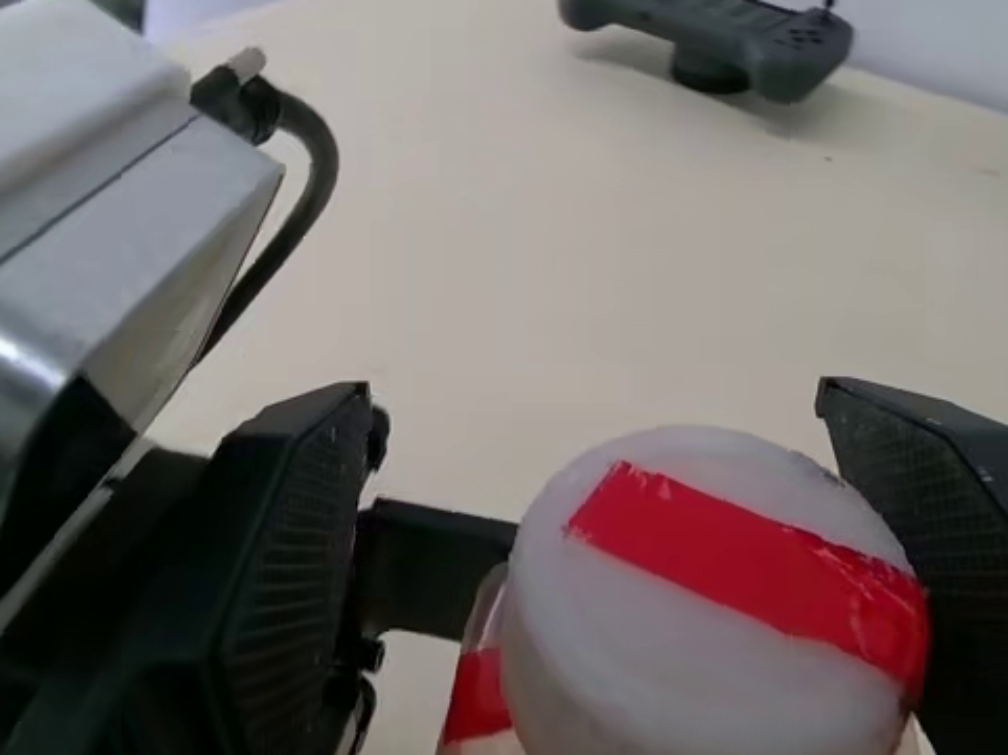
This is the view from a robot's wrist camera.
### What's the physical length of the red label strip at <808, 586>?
30 mm

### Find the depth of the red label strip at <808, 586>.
68 mm

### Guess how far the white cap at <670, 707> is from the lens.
65 mm

